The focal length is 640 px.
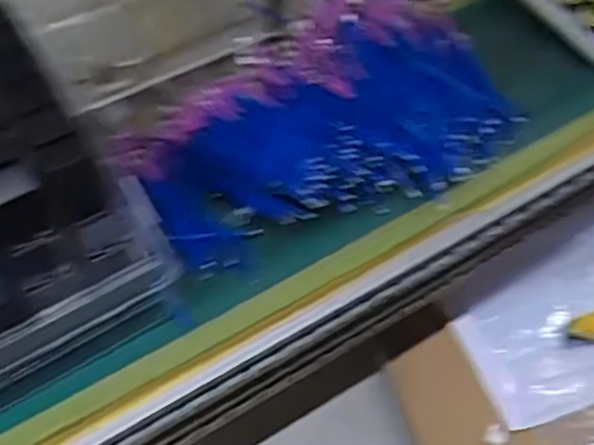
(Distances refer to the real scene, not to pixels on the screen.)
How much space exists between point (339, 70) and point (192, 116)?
9.9 centimetres

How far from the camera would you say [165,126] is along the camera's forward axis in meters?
0.41

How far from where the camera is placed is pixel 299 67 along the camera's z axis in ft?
1.37

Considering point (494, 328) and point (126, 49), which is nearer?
point (494, 328)

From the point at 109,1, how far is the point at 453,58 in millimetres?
265

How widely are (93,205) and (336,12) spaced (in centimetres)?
21.8

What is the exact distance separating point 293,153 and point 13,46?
0.17 metres

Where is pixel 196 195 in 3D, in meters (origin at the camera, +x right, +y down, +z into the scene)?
(-0.060, -0.016, 0.383)

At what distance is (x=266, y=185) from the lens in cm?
36.2

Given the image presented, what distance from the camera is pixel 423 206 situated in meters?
0.36

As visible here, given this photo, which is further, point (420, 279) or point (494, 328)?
point (494, 328)

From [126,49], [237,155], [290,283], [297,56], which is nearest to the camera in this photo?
[290,283]

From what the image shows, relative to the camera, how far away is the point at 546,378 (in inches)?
16.44

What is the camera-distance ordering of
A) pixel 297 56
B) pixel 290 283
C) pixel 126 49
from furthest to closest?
pixel 126 49, pixel 297 56, pixel 290 283

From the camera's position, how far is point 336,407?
1.359 ft

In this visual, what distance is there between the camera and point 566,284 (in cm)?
45.6

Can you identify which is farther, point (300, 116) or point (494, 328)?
point (494, 328)

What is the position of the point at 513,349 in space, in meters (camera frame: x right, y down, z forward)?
(0.146, 0.086, 0.430)

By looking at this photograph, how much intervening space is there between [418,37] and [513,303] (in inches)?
7.76

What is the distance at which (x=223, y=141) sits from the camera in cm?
38.8

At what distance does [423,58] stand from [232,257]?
0.19 metres

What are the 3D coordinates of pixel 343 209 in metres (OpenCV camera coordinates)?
(0.025, -0.007, 0.347)

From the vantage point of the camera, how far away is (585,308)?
1.480 ft
